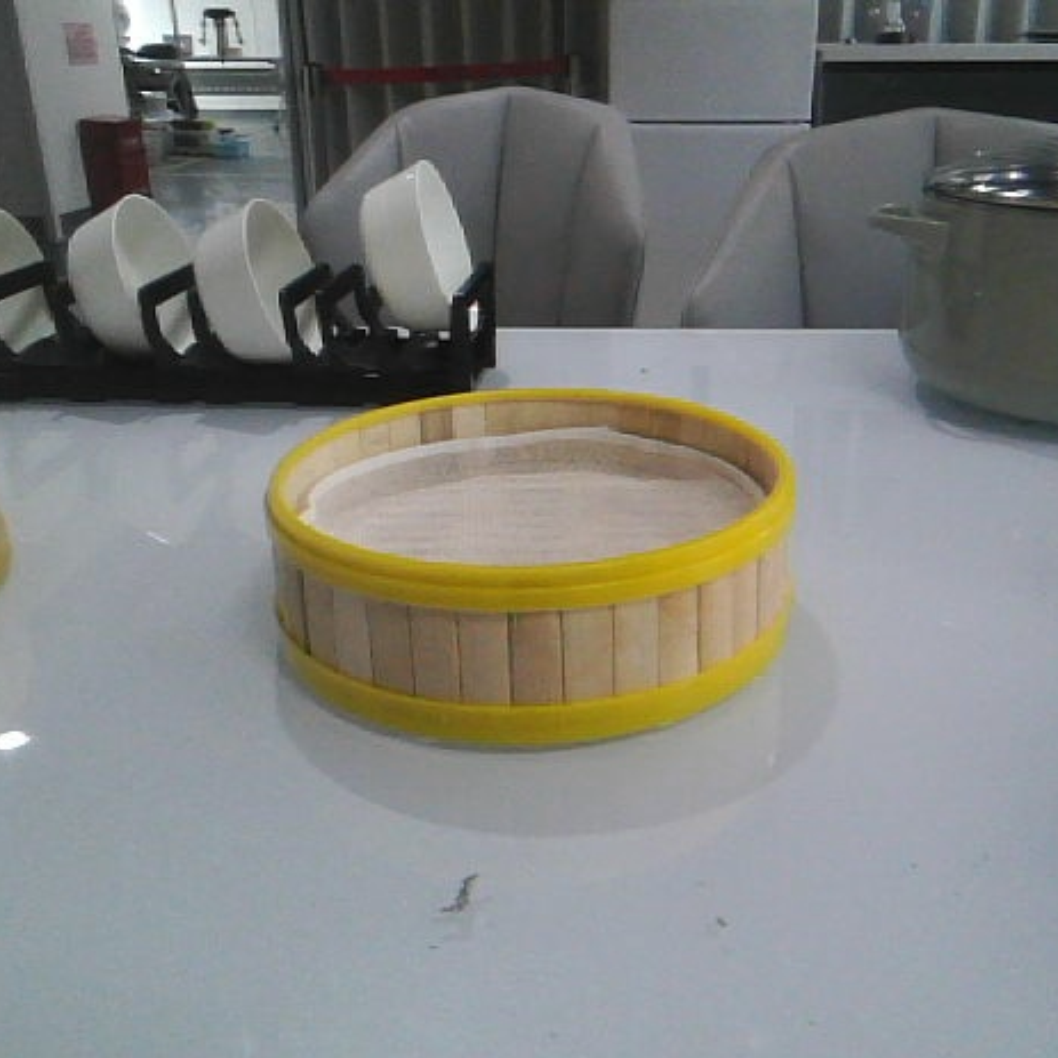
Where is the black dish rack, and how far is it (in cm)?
(327, 357), 75.5 cm
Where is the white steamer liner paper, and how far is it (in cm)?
(524, 497), 54.6 cm
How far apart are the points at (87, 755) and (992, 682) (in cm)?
34.2
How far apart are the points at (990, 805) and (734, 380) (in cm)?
50.3
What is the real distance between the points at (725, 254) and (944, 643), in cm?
64.8
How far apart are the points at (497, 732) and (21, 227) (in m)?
0.653
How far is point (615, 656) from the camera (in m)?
0.394
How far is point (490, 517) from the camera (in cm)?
52.1
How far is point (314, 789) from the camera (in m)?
0.385
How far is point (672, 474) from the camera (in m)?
0.555
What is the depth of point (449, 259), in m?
0.828
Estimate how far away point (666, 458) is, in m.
0.560
